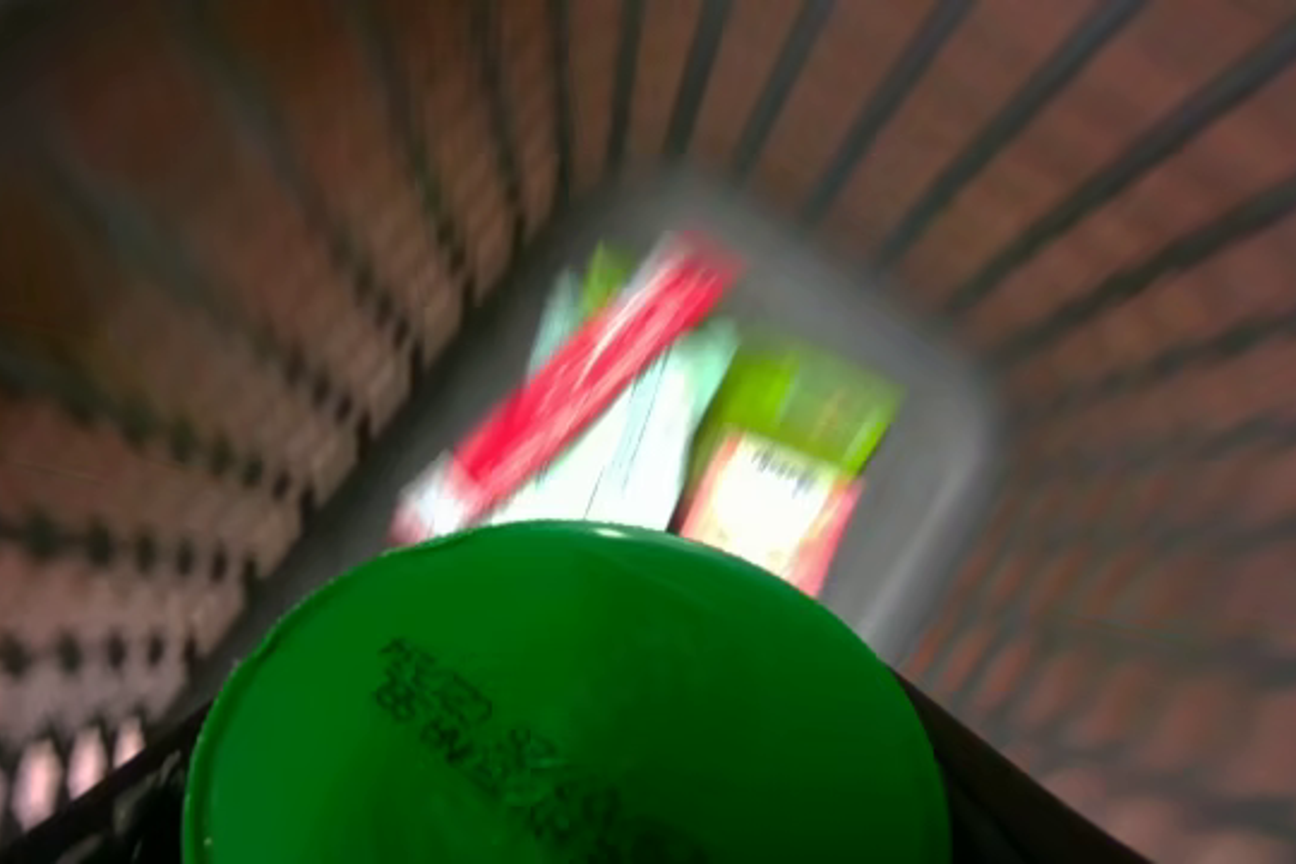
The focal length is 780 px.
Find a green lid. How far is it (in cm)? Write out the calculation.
Pixel: (560, 692)
Endpoints: (224, 693), (901, 693)
Span in the image = 901 − 224 = 677 px
True span ≈ 6.7 cm
Distance from the camera = focal length × true span ÷ span in the image = 780 × 6.7 ÷ 677 = 7.7 cm
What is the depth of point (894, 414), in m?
0.34
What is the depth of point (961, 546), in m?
0.32
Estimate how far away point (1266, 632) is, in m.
0.19
